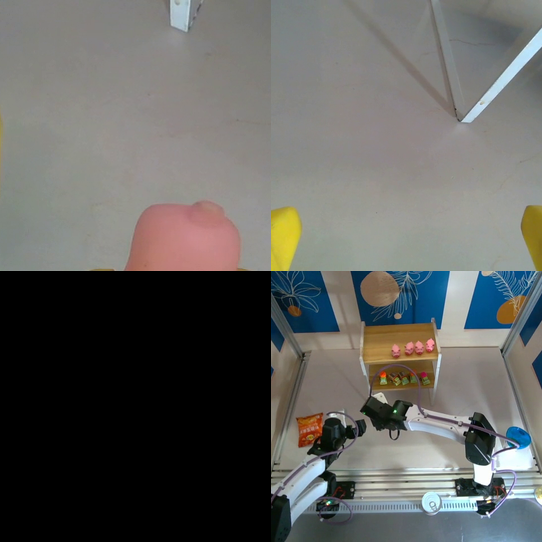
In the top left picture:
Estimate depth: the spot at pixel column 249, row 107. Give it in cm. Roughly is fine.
24 centimeters
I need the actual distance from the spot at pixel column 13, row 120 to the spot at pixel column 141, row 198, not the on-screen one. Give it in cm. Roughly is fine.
9 centimeters
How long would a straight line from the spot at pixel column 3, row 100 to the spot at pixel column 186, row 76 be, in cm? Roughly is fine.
12 centimeters
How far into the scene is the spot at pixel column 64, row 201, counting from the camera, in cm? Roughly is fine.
24 centimeters
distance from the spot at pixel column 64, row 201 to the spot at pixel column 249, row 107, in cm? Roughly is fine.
13 centimeters
